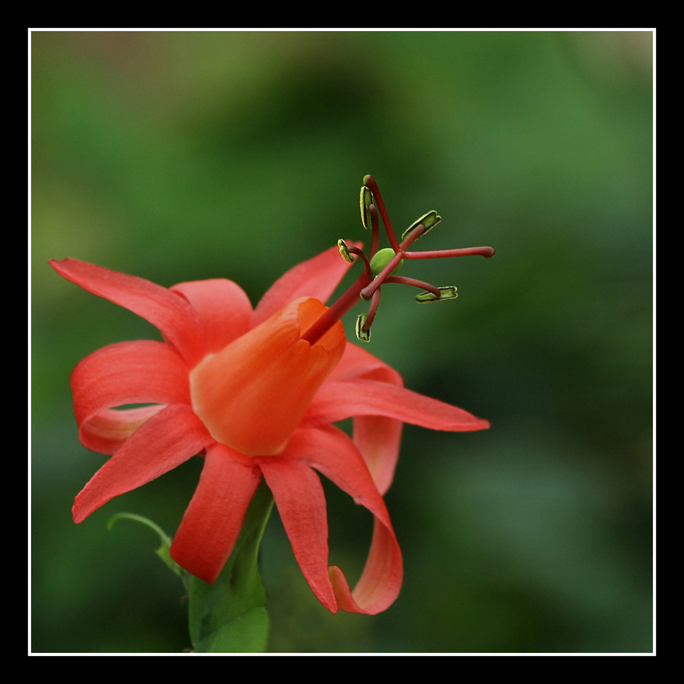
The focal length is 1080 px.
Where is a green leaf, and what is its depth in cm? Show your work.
Location: (234, 592)
Opposite edges: (217, 652), (264, 483)
Size in pixels = √((264 − 217)² + (652 − 483)²) = 175 px
Actual size ≈ 2.4 cm
Distance = focal length × actual size ÷ size in pixels = 1080 × 2.4 ÷ 175 = 14.8 cm
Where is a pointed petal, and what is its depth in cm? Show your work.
Location: (366, 495)
Opposite edges: (325, 427), (385, 608)
Size in pixels = √((385 − 325)² + (608 − 427)²) = 191 px
Actual size ≈ 2.7 cm
Distance = focal length × actual size ÷ size in pixels = 1080 × 2.7 ÷ 191 = 15.3 cm
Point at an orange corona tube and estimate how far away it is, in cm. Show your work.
Location: (265, 379)
Opposite edges: (212, 436), (325, 307)
Size in pixels = √((325 − 212)² + (436 − 307)²) = 171 px
Actual size ≈ 2.4 cm
Distance = focal length × actual size ÷ size in pixels = 1080 × 2.4 ÷ 171 = 15.2 cm
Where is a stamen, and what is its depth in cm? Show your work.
Location: (385, 266)
Opposite edges: (311, 342), (436, 211)
Size in pixels = √((436 − 311)² + (342 − 211)²) = 181 px
Actual size ≈ 2.5 cm
Distance = focal length × actual size ÷ size in pixels = 1080 × 2.5 ÷ 181 = 14.9 cm
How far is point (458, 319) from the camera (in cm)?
22.2
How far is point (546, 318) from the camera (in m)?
0.224
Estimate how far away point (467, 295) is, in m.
0.224
